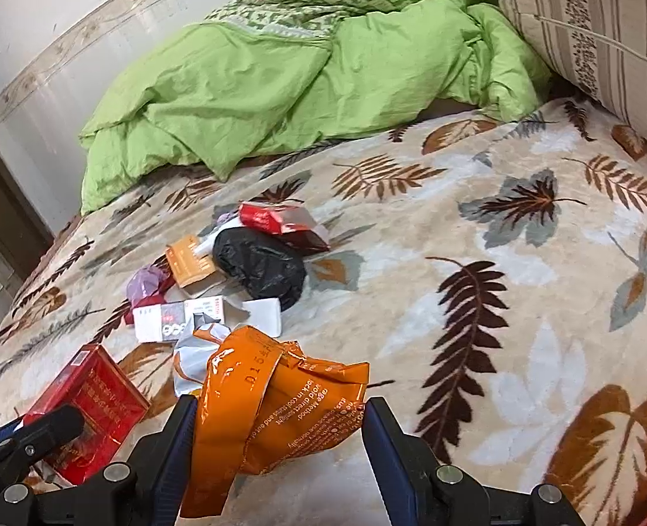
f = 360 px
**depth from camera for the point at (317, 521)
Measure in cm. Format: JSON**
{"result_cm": 16.9}

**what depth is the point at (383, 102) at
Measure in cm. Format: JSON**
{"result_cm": 61.1}

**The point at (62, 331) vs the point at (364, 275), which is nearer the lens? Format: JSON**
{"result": "point at (364, 275)"}

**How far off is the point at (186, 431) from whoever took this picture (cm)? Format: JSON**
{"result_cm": 8.8}

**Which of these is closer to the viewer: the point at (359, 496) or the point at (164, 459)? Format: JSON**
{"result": "point at (164, 459)"}

